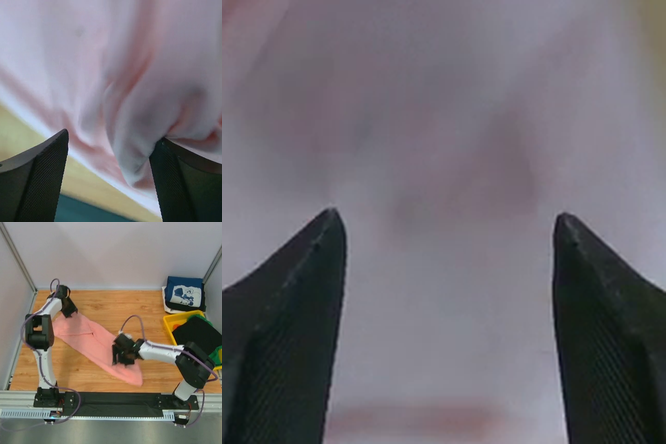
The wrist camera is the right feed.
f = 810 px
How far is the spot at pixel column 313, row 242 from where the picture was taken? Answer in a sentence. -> Measured from the camera, the spot at pixel column 313, row 242 is 0.13 m away.
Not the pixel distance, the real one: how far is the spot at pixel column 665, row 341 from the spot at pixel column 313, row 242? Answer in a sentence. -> The segment joining the spot at pixel column 665, row 341 and the spot at pixel column 313, row 242 has a length of 0.06 m.
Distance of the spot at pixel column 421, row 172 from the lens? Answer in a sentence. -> The spot at pixel column 421, row 172 appears at a camera distance of 0.17 m.
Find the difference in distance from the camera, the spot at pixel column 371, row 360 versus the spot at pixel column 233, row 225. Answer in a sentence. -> From the viewpoint, the spot at pixel column 371, row 360 is farther than the spot at pixel column 233, row 225 by approximately 0.03 m.
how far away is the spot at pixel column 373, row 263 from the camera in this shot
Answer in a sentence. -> From the viewpoint of this photo, the spot at pixel column 373, row 263 is 0.18 m away.
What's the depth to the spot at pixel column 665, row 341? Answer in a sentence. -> The spot at pixel column 665, row 341 sits 0.09 m from the camera.
